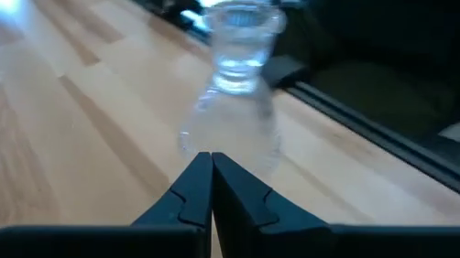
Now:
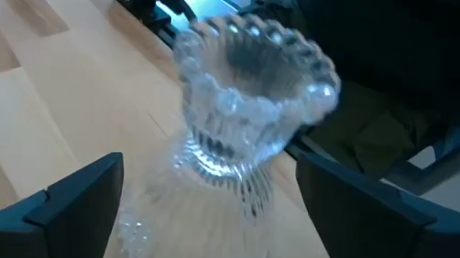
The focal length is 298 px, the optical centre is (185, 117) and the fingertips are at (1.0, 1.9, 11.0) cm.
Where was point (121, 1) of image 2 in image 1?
[159, 14]
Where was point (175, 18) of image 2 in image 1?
[197, 20]
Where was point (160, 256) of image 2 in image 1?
[204, 146]
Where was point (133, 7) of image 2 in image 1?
[167, 16]
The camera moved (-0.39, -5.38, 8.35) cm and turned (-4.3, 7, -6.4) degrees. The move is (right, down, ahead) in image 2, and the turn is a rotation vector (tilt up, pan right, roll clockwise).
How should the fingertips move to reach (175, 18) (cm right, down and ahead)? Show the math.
Same point in image 1: (197, 20)
Lens distortion: small
With the camera's turn undone = (197, 20) rotated by (4.3, -7, 6.4) degrees = (173, -5)
Disparity in y = -5 − 18 = -23 px
Pixels from centre = -5 − 117 = -122 px
Depth = (focal length × move down − pixels from centre × move ahead) / disparity = (298 × (-5.38) − (-122) × 8.35) / (-23) = (-1603.24 − (-1018.7)) / (-23) = -584.54 / (-23) = 25.4 cm
Right of the camera = (x − centre x) × depth / focal length = (175 − 185) × 25.4 / 298 = -0.9 cm
Down from the camera = (y − centre y) × depth / focal length = (18 − 117) × 25.4 / 298 = -8.4 cm
From the fingertips = (right, down, depth) − fingertips = (-0.9, -8.4, 25.4) − (1.0, 1.9, 11.0) = (-1.9, -10.3, 14.4) cm
Would closing now pinch that exact spot? no
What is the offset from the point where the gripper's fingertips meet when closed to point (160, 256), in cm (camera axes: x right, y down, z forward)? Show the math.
Same point in image 1: (204, 146)
Lens distortion: small
With the camera's turn undone = (204, 146) rotated by (4.3, -7, 6.4) degrees = (166, 123)
Disparity in y = 123 − 256 = -133 px
Pixels from centre = 123 − 117 = 6 px
Depth = (focal length × move down − pixels from centre × move ahead) / disparity = (298 × (-5.38) − 6 × 8.35) / (-133) = (-1603.24 − 50.1) / (-133) = -1653.34 / (-133) = 12.4 cm
Right of the camera = (x − centre x) × depth / focal length = (160 − 185) × 12.4 / 298 = -1.0 cm
Down from the camera = (y − centre y) × depth / focal length = (256 − 117) × 12.4 / 298 = 5.8 cm
From the fingertips = (right, down, depth) − fingertips = (-1.0, 5.8, 12.4) − (1.0, 1.9, 11.0) = (-2.0, 3.9, 1.4) cm
Would closing now pinch that exact spot? no
